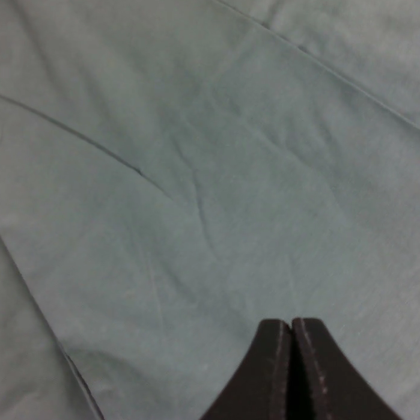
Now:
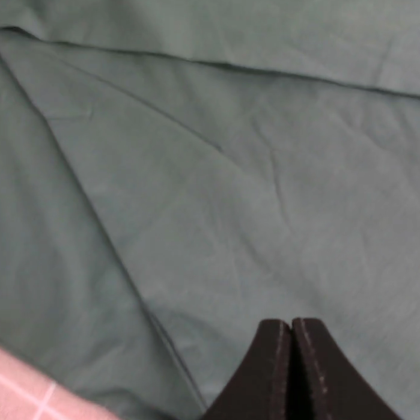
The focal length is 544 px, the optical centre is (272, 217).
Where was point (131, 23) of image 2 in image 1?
[42, 39]
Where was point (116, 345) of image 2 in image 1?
[31, 389]
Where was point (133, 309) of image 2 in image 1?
[49, 349]
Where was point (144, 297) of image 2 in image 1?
[59, 336]
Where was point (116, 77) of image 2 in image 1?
[26, 98]
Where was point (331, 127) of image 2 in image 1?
[254, 145]
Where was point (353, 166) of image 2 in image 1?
[278, 185]
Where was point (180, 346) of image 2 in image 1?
[96, 390]
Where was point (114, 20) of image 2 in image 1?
[23, 36]
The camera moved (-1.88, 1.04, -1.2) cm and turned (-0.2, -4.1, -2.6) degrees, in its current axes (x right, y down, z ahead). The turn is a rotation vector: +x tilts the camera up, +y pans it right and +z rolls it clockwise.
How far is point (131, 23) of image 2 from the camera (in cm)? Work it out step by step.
Match in image 1: (42, 39)
Lens distortion: small
Corrected for the turn = (42, 39) rotated by (0.2, 4.1, 2.6) degrees = (94, 33)
Shift in x = 94 − 131 = -37 px
Pixels from centre = 94 − 272 = -178 px
Depth = (focal length × move right − pixels from centre × move ahead) ÷ shift = (544 × (-1.88) − (-178) × (-1.2)) ÷ (-37) = (-1022.72 − 213.6) ÷ (-37) = -1236.32 ÷ (-37) = 33.4 cm
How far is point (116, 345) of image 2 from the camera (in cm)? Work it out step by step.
Match in image 1: (31, 389)
Lens distortion: small
Corrected for the turn = (31, 389) rotated by (0.2, 4.1, 2.6) degrees = (69, 372)
Shift in x = 69 − 116 = -47 px
Pixels from centre = 69 − 272 = -203 px
Depth = (focal length × move right − pixels from centre × move ahead) ÷ shift = (544 × (-1.88) − (-203) × (-1.2)) ÷ (-47) = (-1022.72 − 243.6) ÷ (-47) = -1266.32 ÷ (-47) = 26.9 cm
